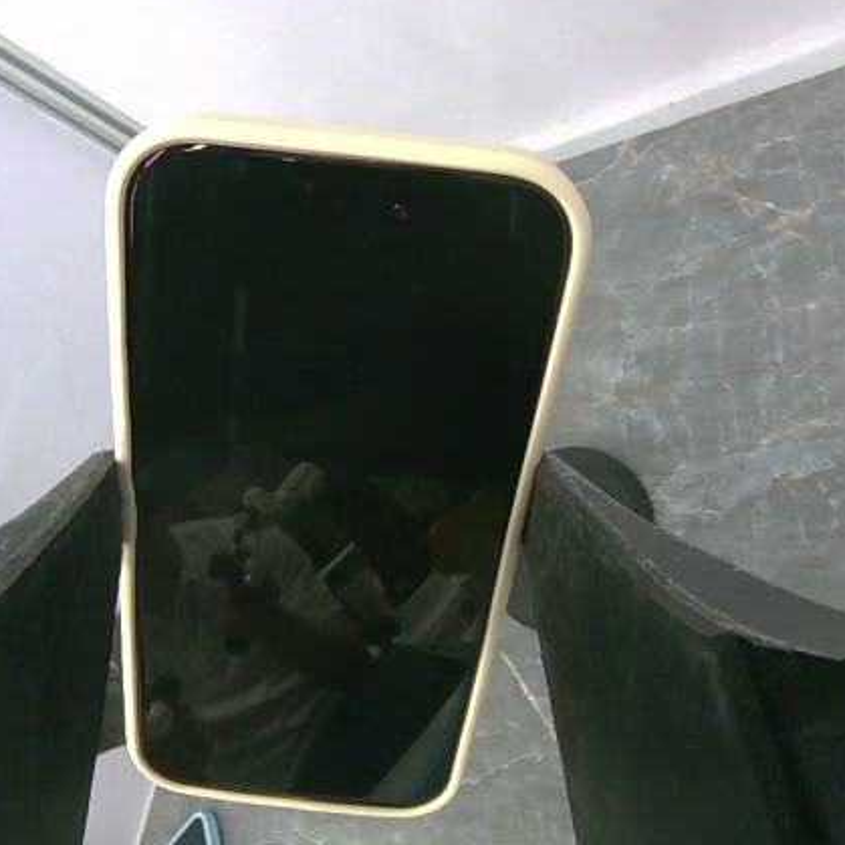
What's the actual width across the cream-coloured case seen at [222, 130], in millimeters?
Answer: 74 millimeters.
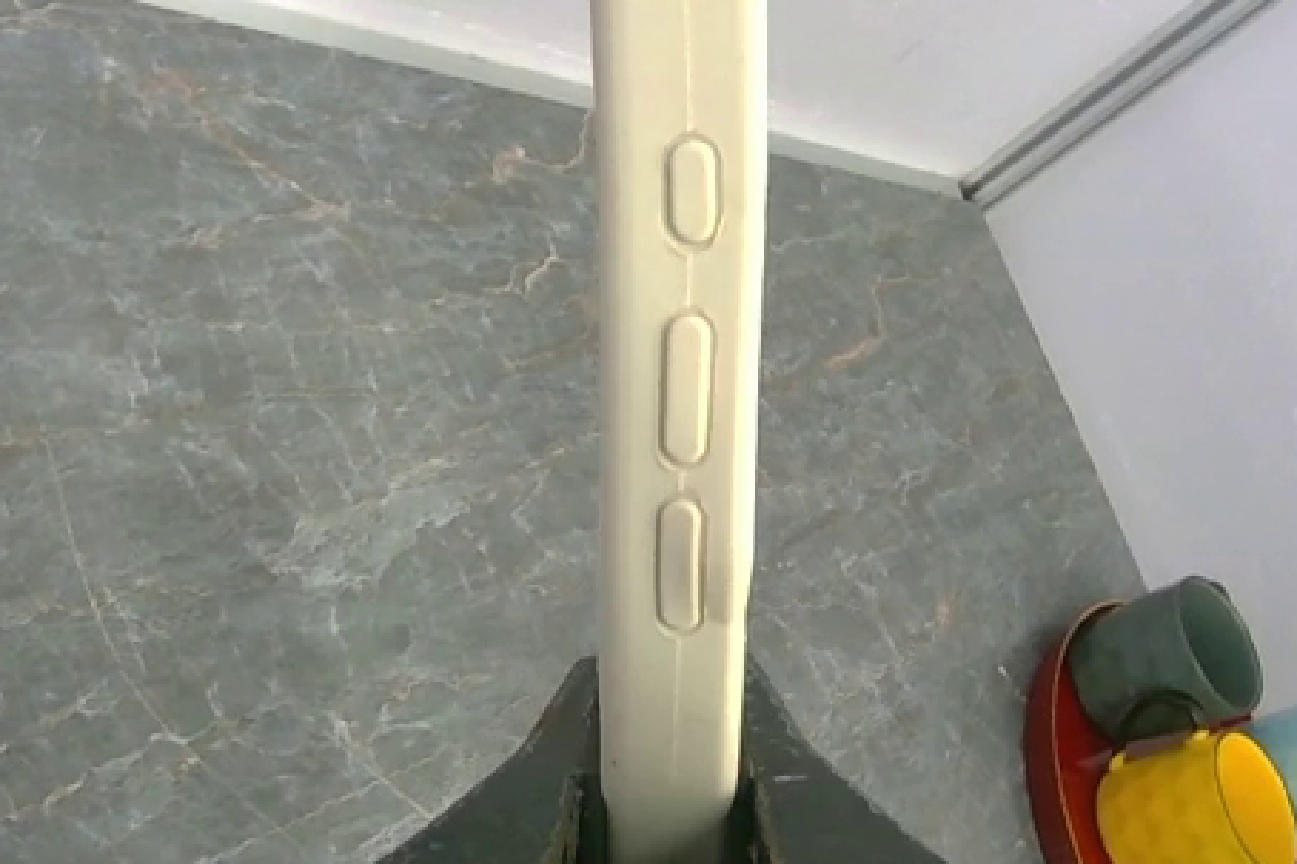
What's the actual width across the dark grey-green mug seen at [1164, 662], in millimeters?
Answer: 114 millimeters.
